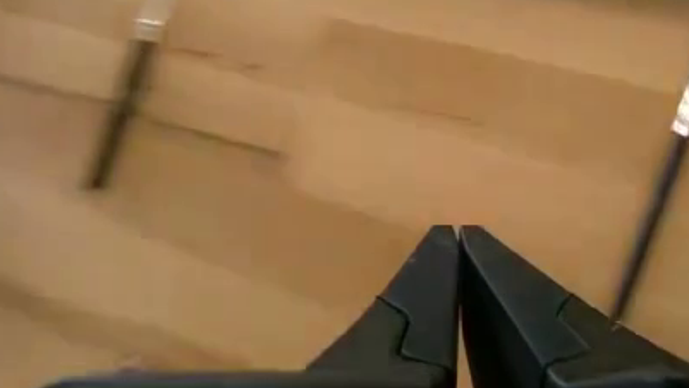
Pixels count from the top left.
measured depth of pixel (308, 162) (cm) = 26
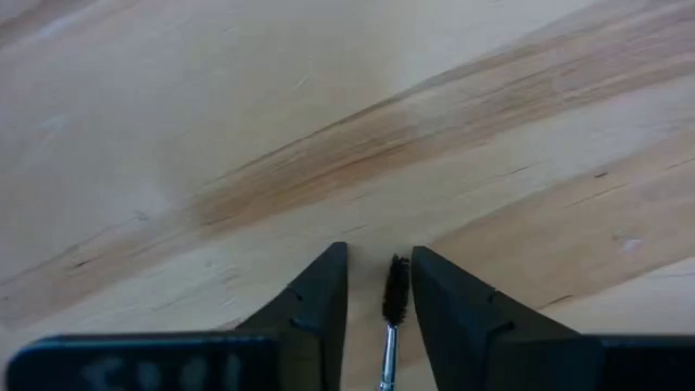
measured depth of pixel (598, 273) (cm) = 12
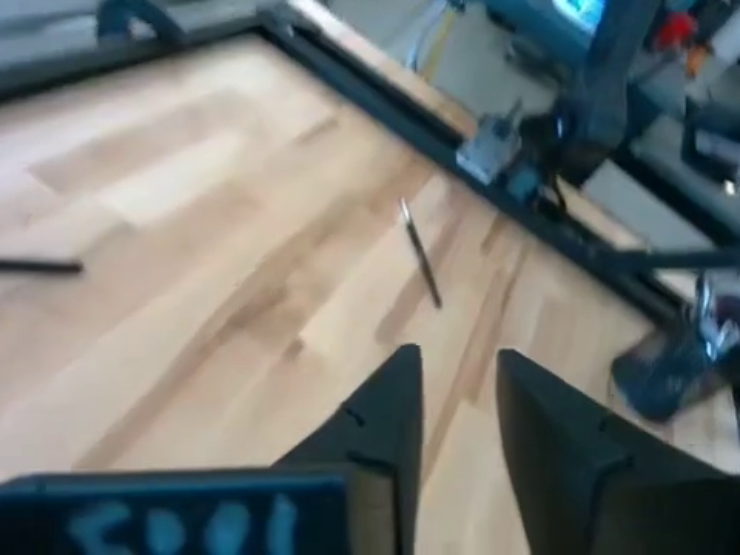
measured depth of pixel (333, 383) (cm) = 36
